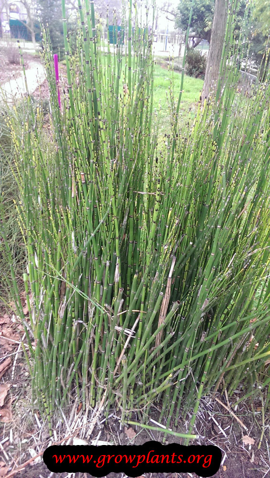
**Question:** Judge whether the magenta garden stake lies more than 5 m away from the camera. Answer yes or no.
**Answer:** No

**Question:** how far is the spot at pixel (59, 408) from the spot at pixel (62, 328) in real life
(in m) No need to be exact. Leave out the unit.
**Answer:** 0.4

**Question:** How far back from the lens is the spot at pixel (174, 200) (m)? No need to be exact. Leave out the unit.
**Answer:** 2.0

**Question:** the depth at the spot at pixel (59, 408) (m)? No need to be exact. Leave out the unit.
**Answer:** 2.1

**Question:** What is the distance between the camera and the spot at pixel (62, 328) (m)? No need to be exact. Leave out the unit.
**Answer:** 2.0

**Question:** So how far away from us is the spot at pixel (140, 36) in this picture (m)? No need to be exact. Leave out the unit.
**Answer:** 2.0

**Question:** How far is the spot at pixel (174, 200) away from the magenta garden stake at pixel (57, 76) (m)? No need to be exact. Leave out the unit.
**Answer:** 0.9

